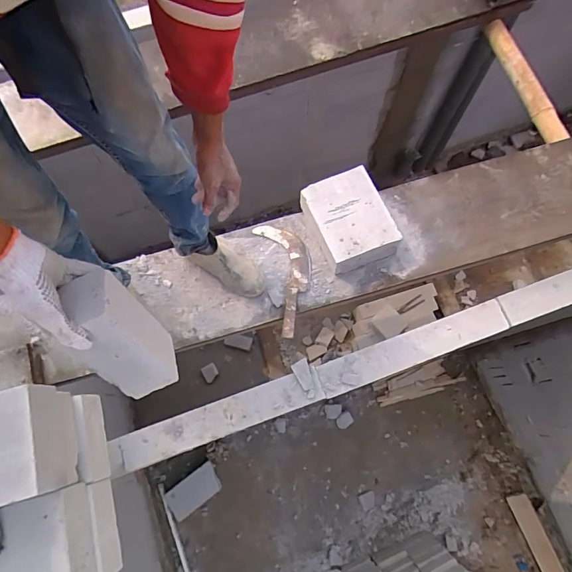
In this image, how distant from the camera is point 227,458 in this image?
2.70m

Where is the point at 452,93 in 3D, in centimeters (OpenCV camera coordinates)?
(101.8, -117.2, 246.3)

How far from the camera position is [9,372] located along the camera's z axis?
104.0cm

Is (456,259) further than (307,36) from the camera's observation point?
No

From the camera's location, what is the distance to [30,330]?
1.12 metres

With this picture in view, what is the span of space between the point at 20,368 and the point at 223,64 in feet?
3.10

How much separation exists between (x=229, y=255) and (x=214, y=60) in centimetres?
63.4

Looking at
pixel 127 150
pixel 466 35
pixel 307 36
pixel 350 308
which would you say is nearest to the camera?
pixel 127 150

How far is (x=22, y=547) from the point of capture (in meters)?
0.76

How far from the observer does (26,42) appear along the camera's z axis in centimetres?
46.7

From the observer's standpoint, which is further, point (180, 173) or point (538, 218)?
point (538, 218)

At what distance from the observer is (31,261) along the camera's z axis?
0.47m

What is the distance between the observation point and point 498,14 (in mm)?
1375

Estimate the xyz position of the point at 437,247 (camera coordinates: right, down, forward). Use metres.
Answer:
(0.432, -0.111, 1.151)

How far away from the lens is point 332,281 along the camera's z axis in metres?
1.14

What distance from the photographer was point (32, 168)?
0.60 m

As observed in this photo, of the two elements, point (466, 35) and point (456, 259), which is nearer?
point (456, 259)

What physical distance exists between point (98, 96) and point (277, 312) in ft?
2.31

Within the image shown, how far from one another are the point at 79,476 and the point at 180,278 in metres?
0.54

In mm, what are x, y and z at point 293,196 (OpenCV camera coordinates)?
(52, -606, 2740)

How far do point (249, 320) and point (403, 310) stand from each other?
173.9 centimetres

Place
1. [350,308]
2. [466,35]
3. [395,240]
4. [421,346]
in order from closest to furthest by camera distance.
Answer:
1. [395,240]
2. [421,346]
3. [466,35]
4. [350,308]

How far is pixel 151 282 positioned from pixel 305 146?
5.337ft
